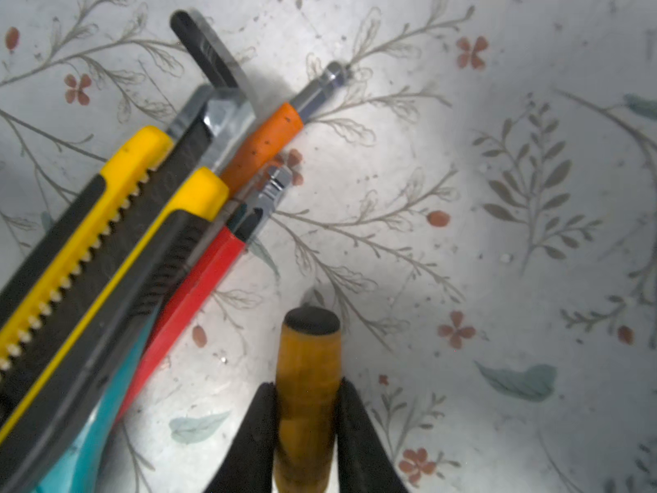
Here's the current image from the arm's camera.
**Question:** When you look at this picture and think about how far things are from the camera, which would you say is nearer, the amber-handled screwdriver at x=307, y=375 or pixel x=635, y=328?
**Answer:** amber-handled screwdriver at x=307, y=375

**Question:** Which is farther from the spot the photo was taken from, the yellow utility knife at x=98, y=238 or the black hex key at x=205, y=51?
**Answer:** black hex key

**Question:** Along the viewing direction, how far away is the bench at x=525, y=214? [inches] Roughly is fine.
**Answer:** 4

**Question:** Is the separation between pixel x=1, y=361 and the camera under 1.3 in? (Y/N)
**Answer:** N

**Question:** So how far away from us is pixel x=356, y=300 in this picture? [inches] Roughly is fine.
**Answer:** 4

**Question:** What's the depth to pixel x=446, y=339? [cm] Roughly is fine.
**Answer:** 11

